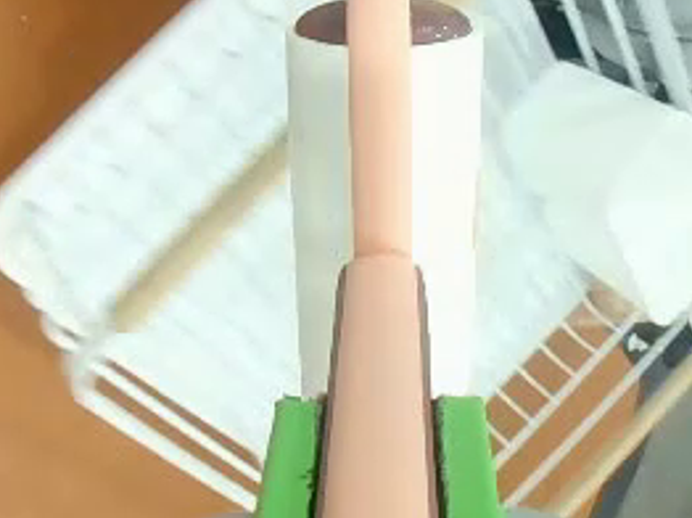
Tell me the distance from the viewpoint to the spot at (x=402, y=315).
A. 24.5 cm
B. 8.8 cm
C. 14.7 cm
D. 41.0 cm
C
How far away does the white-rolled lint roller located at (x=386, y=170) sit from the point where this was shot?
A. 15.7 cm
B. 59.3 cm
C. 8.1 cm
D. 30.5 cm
A
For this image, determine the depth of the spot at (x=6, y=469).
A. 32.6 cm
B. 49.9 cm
B
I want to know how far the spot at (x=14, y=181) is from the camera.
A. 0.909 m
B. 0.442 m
B
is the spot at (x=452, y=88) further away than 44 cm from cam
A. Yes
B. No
B
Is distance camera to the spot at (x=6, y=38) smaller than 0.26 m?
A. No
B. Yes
A
